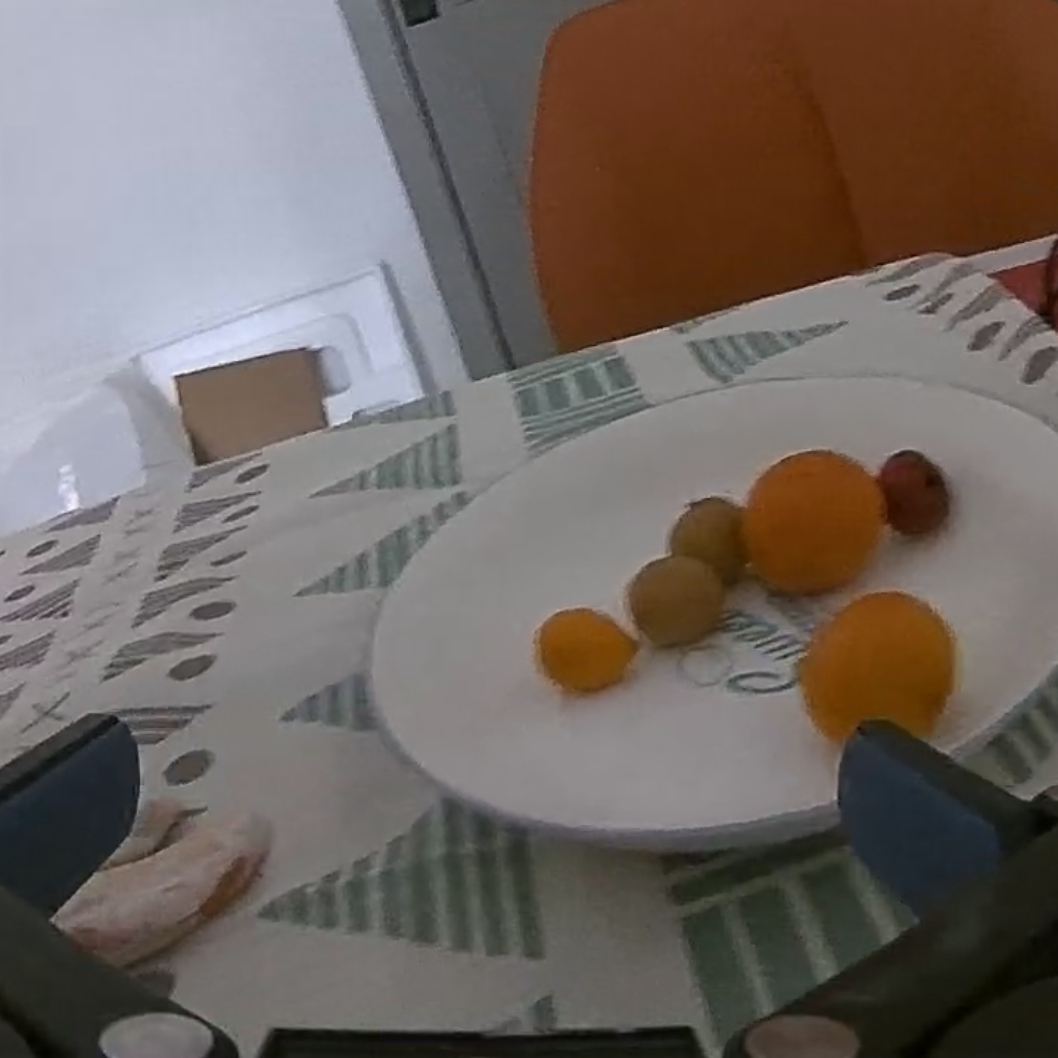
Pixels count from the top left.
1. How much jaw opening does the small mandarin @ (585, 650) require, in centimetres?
2.8
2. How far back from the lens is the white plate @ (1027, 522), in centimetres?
28.2
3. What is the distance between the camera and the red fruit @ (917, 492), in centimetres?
31.4
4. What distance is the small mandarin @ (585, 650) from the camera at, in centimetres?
30.8
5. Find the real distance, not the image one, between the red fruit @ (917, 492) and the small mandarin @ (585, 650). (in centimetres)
11.0
